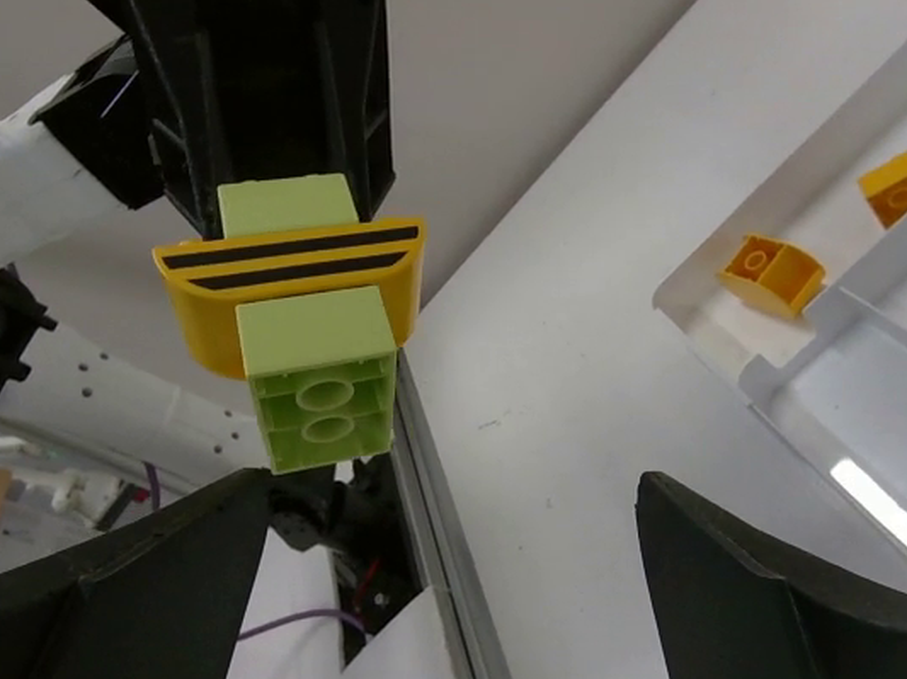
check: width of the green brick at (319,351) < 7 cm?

Yep.

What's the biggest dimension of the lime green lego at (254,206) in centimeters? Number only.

3.2

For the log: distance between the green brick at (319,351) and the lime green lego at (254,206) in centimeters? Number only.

4.7

